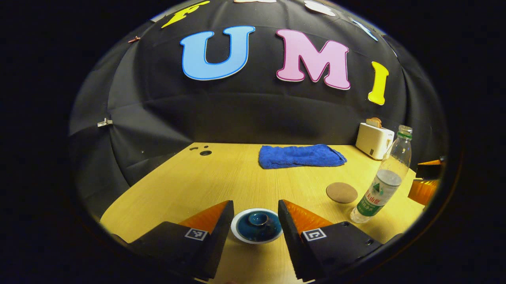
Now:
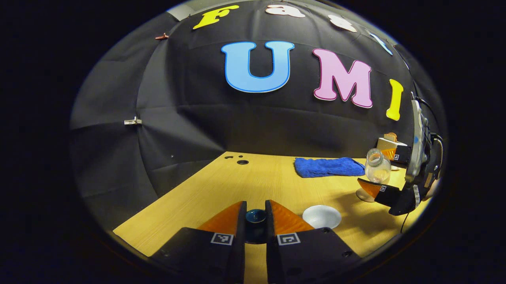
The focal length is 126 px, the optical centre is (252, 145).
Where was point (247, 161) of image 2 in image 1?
[210, 152]
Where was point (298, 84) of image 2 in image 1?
[258, 67]
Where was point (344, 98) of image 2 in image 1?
[315, 79]
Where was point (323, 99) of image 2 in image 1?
[288, 80]
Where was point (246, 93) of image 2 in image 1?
[203, 81]
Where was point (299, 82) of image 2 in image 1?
[259, 64]
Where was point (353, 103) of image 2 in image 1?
[326, 84]
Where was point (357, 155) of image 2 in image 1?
[337, 142]
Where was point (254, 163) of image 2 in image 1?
[217, 153]
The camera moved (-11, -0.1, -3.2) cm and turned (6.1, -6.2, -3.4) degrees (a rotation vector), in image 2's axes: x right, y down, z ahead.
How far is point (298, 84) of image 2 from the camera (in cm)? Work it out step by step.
Same point in image 1: (258, 67)
Lens distortion: too large to triangulate
Depth: about 46.2 cm
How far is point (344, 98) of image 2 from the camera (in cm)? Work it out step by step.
Same point in image 1: (315, 79)
Lens distortion: too large to triangulate
Depth: about 43.2 cm
